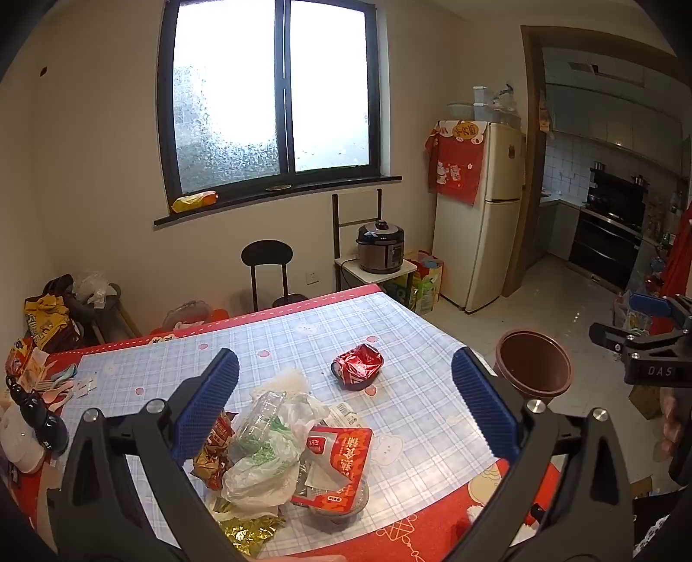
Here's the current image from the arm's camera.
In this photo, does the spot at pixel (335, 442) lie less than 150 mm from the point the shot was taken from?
no
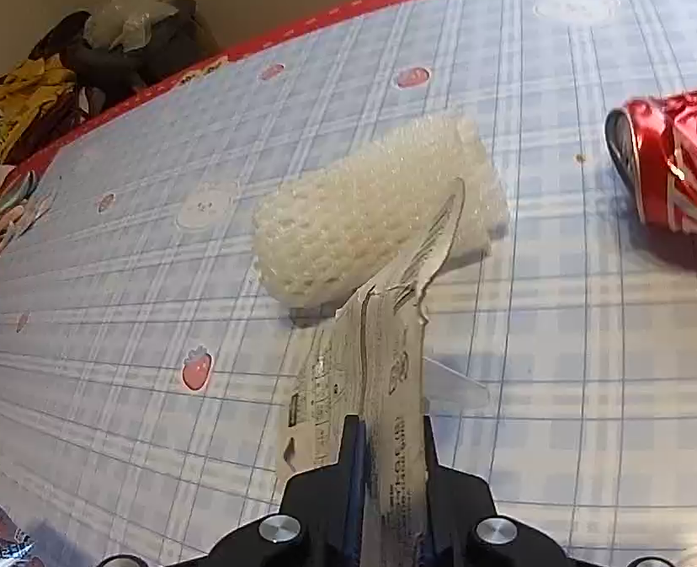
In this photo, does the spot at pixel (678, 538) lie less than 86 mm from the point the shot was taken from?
no
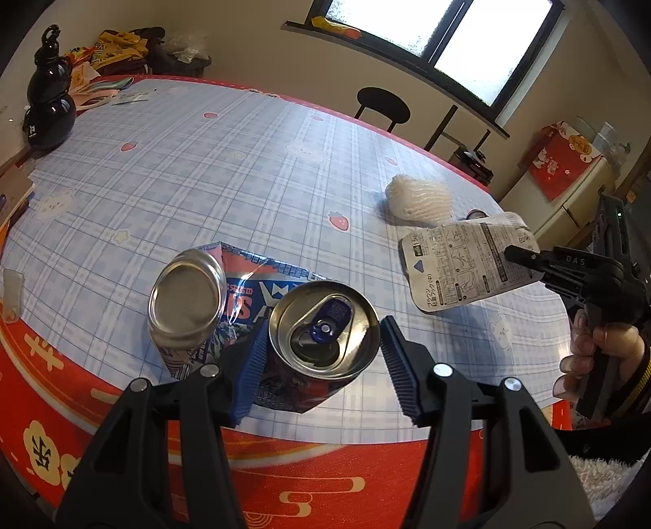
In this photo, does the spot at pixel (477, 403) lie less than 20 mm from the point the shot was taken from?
no
